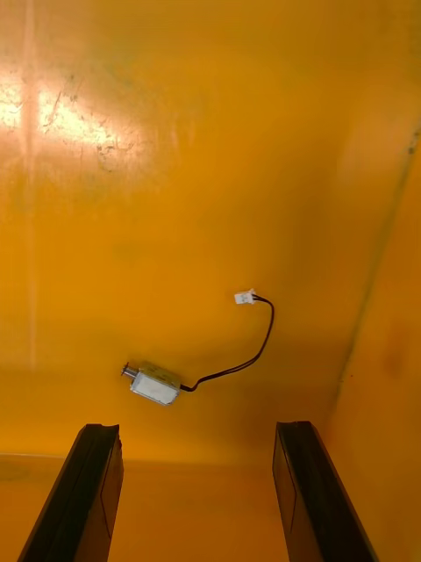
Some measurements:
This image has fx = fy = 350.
What's the camera's distance to point x=102, y=263? Give it in cm. Round it. Spell it out.
Fifteen centimetres
How much more distant from the viewpoint is point x=89, y=327 than point x=50, y=32? Give it in cm. Round it. Spell it out.
Four centimetres
Along the viewing direction, how far away is point x=167, y=73? Give it in cm. Round it. Spell it out.
Thirteen centimetres
How far is point x=390, y=433 from me, looking through this camera? Give it in cm. Round it. Spell it out.
Fourteen centimetres
What depth does the camera see point x=43, y=210 at? Give it in cm. Round it. Spell it out.
Fourteen centimetres
how far away is point x=150, y=168 from the camera in this shot
Give it in cm. Round it. Spell it out.
Fourteen centimetres
